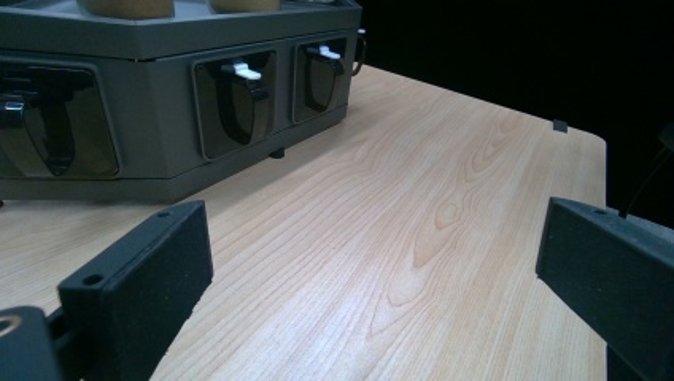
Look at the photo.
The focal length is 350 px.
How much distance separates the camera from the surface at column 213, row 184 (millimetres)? 330 mm
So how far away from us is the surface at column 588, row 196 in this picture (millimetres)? 400 mm
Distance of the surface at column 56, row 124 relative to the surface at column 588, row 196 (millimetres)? 517 mm
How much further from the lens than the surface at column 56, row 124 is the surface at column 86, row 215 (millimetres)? 40 mm
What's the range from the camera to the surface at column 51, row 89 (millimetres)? 229 mm
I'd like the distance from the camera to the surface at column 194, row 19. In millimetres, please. 250 mm
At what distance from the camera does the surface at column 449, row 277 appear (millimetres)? 267 mm
